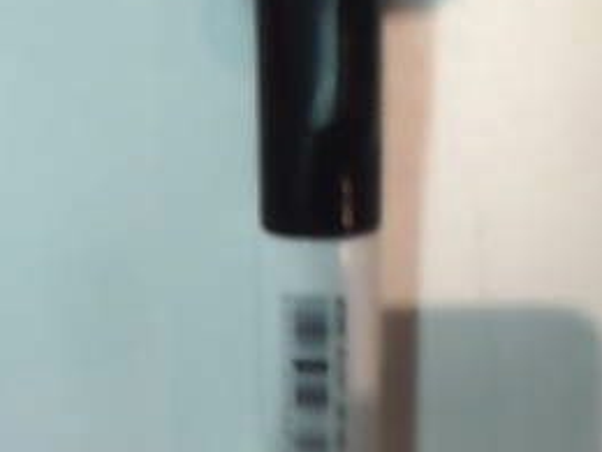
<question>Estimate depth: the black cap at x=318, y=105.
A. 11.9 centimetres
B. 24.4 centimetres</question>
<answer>A</answer>
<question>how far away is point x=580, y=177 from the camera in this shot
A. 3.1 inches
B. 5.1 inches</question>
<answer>B</answer>
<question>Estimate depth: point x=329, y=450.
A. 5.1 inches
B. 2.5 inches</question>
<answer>A</answer>
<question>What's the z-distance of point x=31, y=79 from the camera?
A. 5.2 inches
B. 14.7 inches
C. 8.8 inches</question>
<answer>A</answer>
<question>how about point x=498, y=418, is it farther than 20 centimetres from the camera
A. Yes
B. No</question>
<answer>B</answer>
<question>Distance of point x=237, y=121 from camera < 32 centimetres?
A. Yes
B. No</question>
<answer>A</answer>
